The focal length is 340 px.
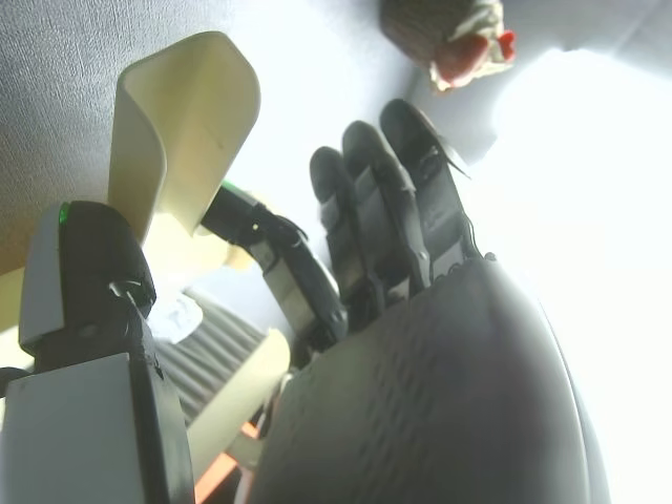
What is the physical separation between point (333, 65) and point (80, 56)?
0.478ft

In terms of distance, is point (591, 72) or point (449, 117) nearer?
point (591, 72)

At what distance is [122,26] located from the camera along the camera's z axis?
11.4cm

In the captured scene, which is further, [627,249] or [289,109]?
[627,249]

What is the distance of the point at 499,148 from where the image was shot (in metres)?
0.337

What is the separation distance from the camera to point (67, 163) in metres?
0.132

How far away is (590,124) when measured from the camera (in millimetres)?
273

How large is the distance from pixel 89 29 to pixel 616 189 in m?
0.359

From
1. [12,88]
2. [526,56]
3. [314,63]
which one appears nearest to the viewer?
[12,88]

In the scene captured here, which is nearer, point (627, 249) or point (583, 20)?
point (583, 20)

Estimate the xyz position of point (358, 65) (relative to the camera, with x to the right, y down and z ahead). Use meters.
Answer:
(-0.001, -0.141, 0.241)

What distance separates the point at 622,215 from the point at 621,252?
0.044 m

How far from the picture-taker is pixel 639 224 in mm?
302

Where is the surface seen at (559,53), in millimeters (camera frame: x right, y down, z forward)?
(149, -160, 254)

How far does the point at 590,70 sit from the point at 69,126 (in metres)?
0.315

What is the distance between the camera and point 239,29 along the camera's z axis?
150 mm

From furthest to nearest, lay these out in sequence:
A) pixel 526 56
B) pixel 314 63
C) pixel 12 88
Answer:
1. pixel 526 56
2. pixel 314 63
3. pixel 12 88

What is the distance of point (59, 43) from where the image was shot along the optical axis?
103 mm

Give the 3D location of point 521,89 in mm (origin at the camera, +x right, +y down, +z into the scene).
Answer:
(135, -149, 288)

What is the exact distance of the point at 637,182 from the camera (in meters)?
0.279

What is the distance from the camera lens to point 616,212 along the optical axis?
30.8 centimetres

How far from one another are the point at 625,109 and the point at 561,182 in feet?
0.260

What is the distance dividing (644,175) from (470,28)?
19.2 cm
